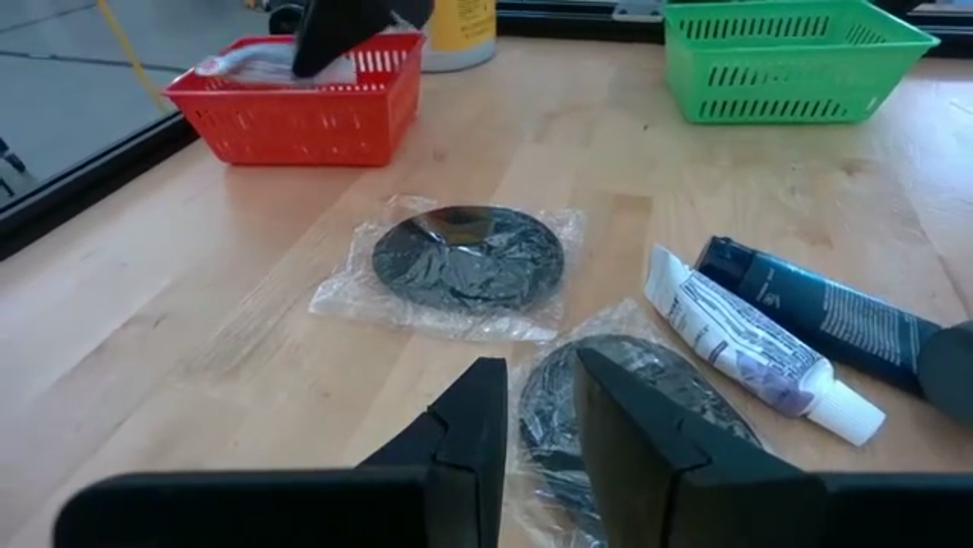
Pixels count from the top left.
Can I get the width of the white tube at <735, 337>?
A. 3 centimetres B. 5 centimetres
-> A. 3 centimetres
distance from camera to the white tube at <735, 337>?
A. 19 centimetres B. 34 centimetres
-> A. 19 centimetres
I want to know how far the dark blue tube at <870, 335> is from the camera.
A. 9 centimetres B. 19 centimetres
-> B. 19 centimetres
